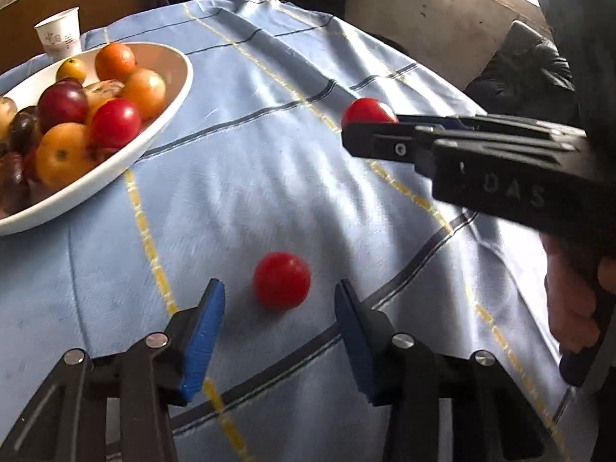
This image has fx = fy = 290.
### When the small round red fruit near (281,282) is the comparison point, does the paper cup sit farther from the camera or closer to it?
farther

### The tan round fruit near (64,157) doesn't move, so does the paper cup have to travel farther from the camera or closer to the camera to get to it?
closer

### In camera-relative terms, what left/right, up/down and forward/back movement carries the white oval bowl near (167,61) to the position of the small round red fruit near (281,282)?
right 4.2 in, then down 6.8 in, then back 4.3 in

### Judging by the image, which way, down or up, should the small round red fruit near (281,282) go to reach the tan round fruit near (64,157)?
up

